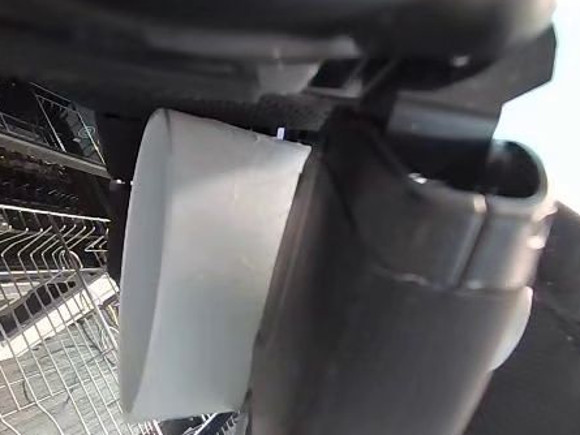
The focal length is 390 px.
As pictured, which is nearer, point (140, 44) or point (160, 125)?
point (140, 44)

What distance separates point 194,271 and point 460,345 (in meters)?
0.054

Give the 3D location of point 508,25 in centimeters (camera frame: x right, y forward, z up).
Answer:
(2.7, 5.1, 2.4)

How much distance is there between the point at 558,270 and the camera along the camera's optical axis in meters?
0.117

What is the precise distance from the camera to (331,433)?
2.46 inches

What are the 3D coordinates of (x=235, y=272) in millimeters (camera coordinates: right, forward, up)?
(-13, 88, -12)

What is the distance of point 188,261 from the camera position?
8.5cm

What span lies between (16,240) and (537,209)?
57.6cm

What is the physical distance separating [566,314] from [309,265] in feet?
0.332

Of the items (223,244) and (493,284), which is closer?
(493,284)

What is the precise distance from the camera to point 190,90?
6.0 cm

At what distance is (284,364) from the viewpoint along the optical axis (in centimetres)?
6.6

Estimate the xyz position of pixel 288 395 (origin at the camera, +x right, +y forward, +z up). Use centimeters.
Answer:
(-0.1, 6.6, -3.0)

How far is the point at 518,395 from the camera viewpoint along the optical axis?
0.164 meters

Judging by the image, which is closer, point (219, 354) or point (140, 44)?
point (140, 44)

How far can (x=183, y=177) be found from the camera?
3.37 inches

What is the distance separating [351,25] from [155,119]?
0.065m

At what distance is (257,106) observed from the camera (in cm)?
9.2

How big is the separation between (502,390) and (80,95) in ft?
0.606

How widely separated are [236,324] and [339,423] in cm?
3.6

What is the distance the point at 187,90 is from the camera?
0.060 meters
